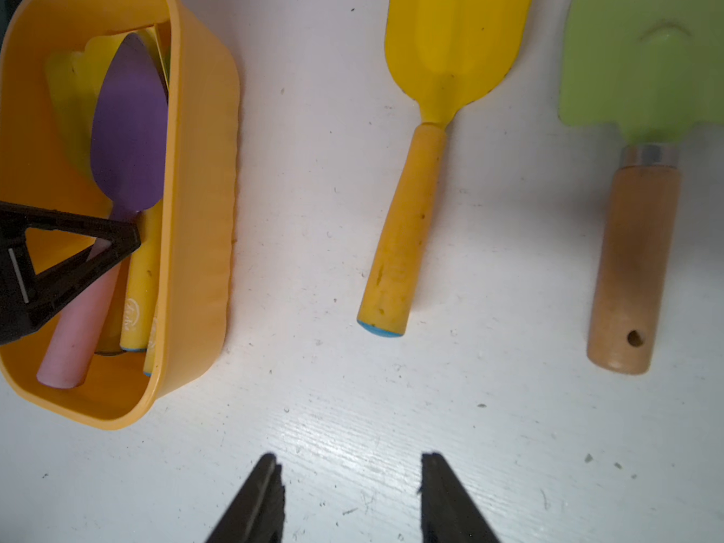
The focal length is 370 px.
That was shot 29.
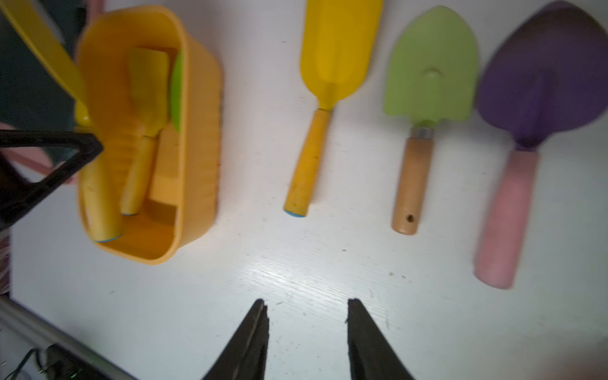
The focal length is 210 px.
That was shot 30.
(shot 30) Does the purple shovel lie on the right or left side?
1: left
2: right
2
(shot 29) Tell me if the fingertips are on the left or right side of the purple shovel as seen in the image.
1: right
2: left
1
